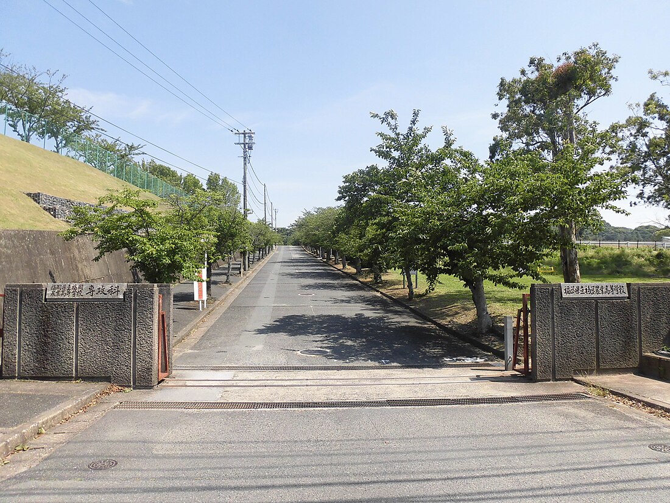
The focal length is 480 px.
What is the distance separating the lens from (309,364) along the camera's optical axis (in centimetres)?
927

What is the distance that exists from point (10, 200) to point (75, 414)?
51.8ft

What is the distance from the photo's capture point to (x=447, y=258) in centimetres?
1204

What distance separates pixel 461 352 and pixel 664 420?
537cm

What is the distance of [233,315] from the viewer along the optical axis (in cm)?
1659

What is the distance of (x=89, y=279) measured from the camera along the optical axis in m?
16.4

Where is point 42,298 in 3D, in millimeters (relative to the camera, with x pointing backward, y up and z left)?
(-6914, -677, 4225)

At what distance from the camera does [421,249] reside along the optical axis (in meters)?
11.5

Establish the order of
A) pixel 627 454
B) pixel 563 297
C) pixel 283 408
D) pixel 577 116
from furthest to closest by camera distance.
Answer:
pixel 577 116 > pixel 563 297 > pixel 283 408 > pixel 627 454

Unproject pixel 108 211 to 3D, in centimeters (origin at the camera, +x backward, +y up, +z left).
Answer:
(-1267, 106, 600)

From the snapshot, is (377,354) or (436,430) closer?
(436,430)

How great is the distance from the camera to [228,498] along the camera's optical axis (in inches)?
147

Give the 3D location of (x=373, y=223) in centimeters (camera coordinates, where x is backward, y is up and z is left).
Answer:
(-1853, 108, -147)

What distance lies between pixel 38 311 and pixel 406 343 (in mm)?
7907

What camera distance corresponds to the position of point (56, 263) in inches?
565

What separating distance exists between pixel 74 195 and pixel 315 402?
27.1m

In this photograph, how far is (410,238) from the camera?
456 inches

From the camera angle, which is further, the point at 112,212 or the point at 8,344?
the point at 112,212

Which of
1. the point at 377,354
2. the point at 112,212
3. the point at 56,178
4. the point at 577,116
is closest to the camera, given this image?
the point at 377,354

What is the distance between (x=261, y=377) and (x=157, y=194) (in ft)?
166

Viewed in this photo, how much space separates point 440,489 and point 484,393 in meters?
3.28

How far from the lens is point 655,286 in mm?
7957

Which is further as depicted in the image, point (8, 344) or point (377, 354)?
point (377, 354)
